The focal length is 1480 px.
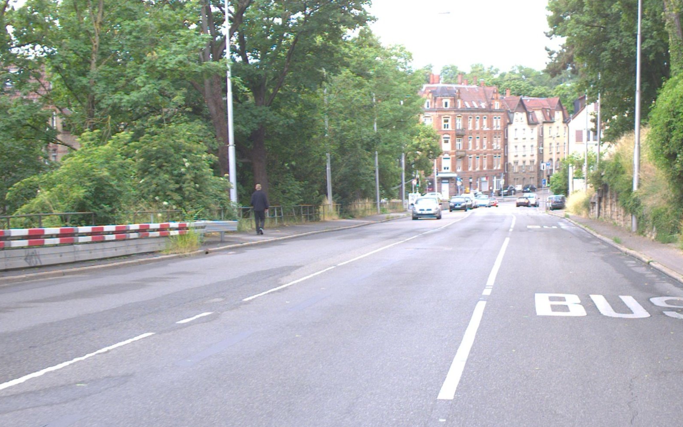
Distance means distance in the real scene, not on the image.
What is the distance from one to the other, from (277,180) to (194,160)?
18.8m

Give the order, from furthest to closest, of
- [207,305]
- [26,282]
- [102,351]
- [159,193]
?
[159,193] → [26,282] → [207,305] → [102,351]

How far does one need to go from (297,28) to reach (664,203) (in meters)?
22.3

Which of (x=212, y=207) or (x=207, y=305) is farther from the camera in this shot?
(x=212, y=207)

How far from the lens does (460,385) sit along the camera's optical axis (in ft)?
37.9

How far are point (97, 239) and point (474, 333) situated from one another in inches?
633

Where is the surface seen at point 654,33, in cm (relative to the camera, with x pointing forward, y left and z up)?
(6916, -1466, 836)

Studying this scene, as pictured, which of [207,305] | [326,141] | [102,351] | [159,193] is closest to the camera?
[102,351]

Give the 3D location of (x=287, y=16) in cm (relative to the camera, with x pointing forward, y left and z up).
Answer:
(6407, 234, 847)

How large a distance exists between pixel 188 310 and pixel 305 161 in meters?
55.2

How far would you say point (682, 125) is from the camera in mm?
40651

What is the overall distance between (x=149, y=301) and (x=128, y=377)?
859 cm

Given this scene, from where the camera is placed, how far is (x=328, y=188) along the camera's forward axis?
7855 cm

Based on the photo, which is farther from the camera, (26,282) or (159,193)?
(159,193)

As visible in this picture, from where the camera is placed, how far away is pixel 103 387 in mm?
11067

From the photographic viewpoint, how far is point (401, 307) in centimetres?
1937

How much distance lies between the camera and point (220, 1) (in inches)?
2257

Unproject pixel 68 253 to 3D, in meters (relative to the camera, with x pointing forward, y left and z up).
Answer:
(28.47, 5.25, -0.77)

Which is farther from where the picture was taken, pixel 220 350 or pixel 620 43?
pixel 620 43

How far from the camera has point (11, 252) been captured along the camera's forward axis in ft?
83.7

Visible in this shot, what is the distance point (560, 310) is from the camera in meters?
19.1

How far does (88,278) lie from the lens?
25792mm

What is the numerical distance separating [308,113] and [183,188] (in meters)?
21.2
